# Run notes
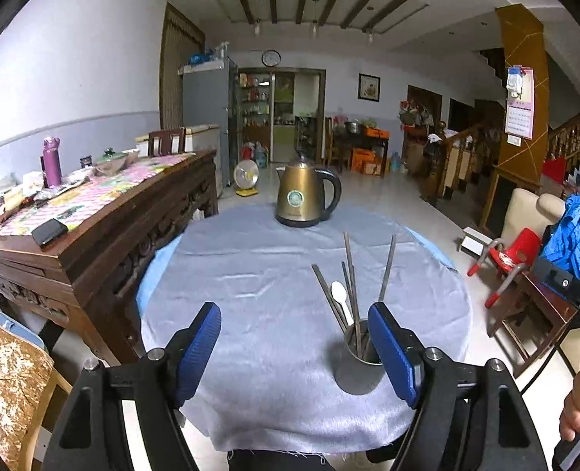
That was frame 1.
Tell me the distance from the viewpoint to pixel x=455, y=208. About 2.51 m.
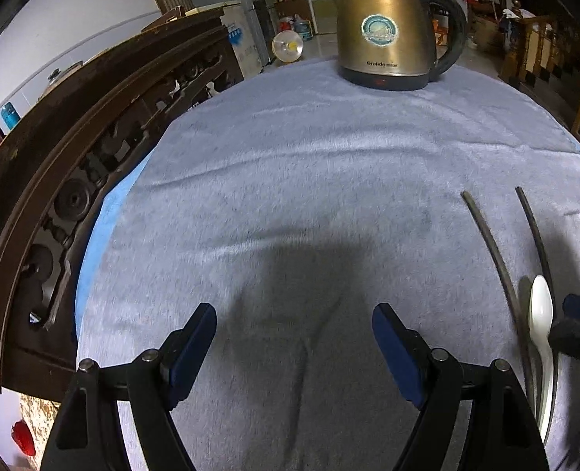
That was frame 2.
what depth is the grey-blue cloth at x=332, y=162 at About 0.21 m.
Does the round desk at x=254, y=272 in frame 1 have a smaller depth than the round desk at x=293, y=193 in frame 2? No.
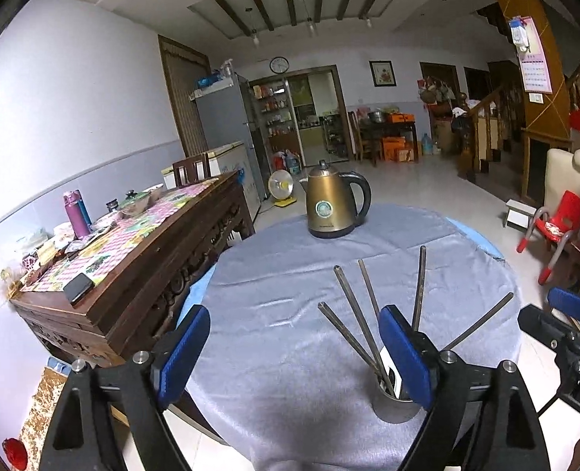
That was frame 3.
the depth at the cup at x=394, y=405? About 0.20 m.
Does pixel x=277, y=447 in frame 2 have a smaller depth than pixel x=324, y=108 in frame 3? Yes.
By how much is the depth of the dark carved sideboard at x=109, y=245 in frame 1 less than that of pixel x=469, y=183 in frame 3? 1.98 m.
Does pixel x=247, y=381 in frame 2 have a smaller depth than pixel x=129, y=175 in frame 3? Yes.
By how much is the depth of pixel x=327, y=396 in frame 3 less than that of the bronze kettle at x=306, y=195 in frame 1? 0.43 m.
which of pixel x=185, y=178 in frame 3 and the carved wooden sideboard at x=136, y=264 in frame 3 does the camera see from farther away Pixel x=185, y=178 in frame 3.
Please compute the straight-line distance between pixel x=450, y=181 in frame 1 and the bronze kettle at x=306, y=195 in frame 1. About 2.90 m.
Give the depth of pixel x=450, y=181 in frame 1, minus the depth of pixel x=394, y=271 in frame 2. 2.49 m.
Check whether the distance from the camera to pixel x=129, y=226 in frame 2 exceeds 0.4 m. No.
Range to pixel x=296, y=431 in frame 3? About 0.25 m.
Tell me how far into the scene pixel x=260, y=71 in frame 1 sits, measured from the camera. About 3.62 m.
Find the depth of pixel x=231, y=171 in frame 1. About 3.14 m.
